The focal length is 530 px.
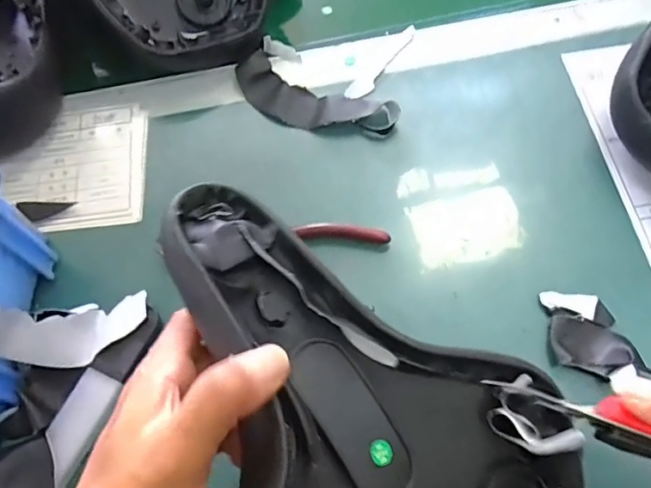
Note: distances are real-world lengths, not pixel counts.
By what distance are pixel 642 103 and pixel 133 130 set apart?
37.3 cm

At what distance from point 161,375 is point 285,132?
9.77 inches

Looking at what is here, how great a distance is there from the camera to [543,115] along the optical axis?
41.1 centimetres

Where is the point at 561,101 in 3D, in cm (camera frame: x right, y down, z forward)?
(18.4, -11.0, 41.8)

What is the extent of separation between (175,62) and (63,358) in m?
0.24

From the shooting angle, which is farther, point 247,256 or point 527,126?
point 527,126

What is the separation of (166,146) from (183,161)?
0.02m

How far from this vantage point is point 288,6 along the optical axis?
55.6 cm

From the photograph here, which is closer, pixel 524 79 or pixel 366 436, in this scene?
pixel 366 436

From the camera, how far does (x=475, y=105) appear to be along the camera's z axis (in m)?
0.42

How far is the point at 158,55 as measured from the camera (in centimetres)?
42.5

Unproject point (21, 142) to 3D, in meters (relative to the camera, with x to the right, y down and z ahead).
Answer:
(-0.235, -0.078, 0.430)

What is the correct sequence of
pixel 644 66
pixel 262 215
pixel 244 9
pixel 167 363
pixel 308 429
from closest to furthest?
pixel 308 429
pixel 167 363
pixel 262 215
pixel 644 66
pixel 244 9

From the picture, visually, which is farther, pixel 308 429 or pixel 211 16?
pixel 211 16

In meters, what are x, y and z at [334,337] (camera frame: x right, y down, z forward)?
(0.004, 0.042, 0.236)

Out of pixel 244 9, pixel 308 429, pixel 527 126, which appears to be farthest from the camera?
pixel 244 9

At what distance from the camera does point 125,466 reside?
184mm

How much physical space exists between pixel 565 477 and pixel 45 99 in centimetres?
44.3

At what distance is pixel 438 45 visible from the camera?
0.46 meters

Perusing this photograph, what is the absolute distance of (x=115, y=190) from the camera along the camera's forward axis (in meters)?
0.41

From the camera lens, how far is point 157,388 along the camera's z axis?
212 millimetres

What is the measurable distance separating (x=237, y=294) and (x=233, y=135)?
22.8 centimetres

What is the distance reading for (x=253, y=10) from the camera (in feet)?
1.48
